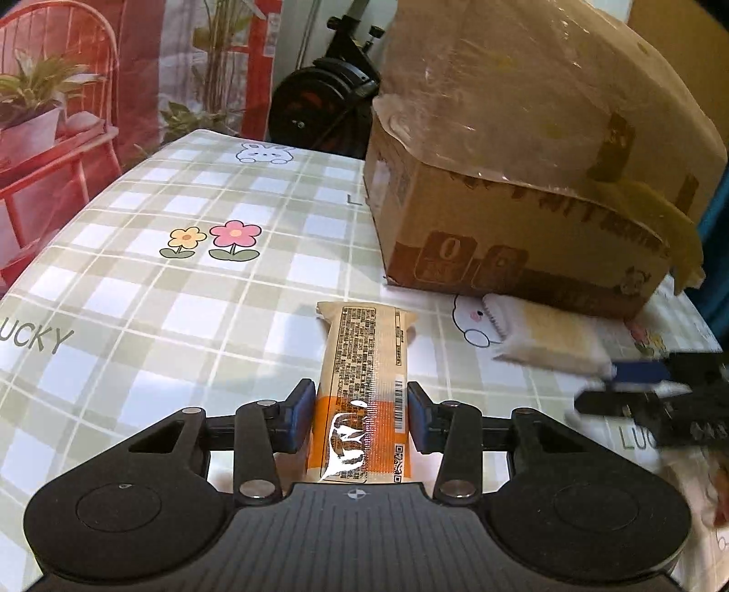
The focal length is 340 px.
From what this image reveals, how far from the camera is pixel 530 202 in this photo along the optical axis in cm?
18.1

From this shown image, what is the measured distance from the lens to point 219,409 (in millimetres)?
155

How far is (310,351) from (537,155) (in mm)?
173

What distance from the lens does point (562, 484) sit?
53 mm

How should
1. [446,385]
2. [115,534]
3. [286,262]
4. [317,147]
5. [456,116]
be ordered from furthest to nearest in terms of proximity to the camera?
[317,147], [286,262], [446,385], [456,116], [115,534]

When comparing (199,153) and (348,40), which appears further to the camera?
(348,40)

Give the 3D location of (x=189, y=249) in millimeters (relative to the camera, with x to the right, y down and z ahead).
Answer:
(-127, -41, 233)

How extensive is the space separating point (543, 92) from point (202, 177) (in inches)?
12.42

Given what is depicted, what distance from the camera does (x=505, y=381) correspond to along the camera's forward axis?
0.205 meters

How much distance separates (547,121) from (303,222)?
0.204m

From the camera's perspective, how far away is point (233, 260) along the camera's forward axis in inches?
9.18

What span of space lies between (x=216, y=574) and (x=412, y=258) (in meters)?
0.199

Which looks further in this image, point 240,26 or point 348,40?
point 348,40

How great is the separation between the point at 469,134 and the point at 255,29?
0.904 m

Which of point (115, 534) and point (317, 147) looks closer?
point (115, 534)

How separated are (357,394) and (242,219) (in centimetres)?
19.9

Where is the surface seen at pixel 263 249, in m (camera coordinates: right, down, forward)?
(-0.071, -0.041, 0.247)

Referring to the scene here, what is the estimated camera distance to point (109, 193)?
269mm

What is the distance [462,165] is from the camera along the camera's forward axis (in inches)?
6.53

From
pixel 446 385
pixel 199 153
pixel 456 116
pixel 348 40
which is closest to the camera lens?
pixel 456 116

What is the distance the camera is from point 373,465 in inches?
4.20

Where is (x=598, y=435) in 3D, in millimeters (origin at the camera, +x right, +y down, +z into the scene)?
(172, 93, 183)

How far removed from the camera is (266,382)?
174 mm
